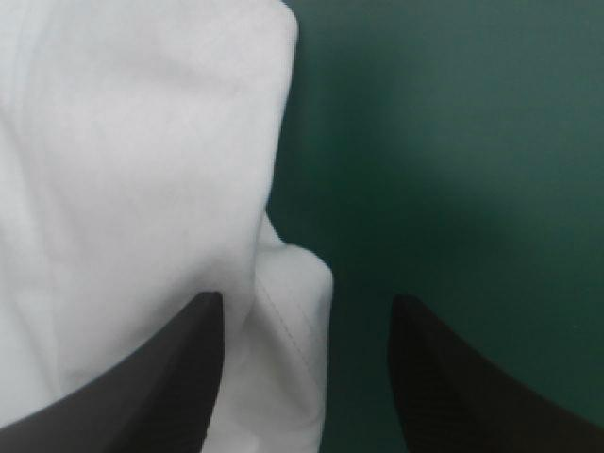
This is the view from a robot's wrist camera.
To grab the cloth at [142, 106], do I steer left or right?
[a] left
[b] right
a
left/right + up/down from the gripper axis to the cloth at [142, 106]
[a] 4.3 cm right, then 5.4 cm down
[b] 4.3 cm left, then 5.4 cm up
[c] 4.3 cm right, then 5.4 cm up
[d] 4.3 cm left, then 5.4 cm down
b
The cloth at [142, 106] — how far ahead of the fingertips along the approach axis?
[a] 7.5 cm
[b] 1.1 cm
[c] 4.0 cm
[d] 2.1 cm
d
